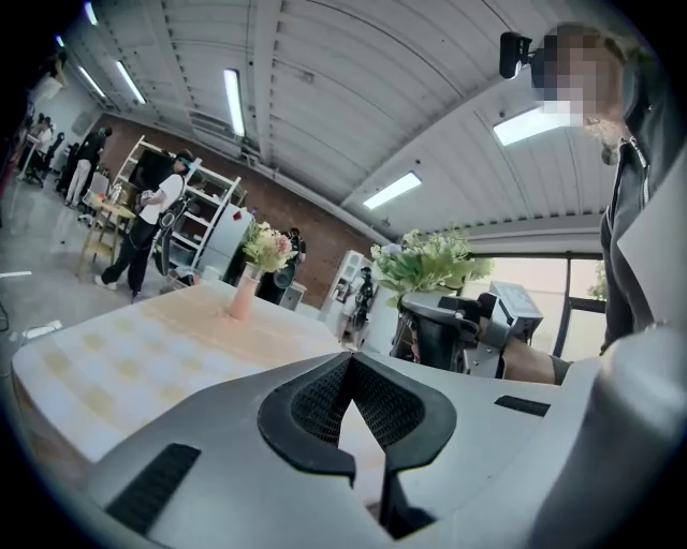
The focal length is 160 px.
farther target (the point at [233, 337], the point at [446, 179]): The point at [446, 179].
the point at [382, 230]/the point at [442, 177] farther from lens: The point at [382, 230].
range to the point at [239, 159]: 272 centimeters.
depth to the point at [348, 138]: 189 centimeters.
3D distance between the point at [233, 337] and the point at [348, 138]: 261 centimeters.
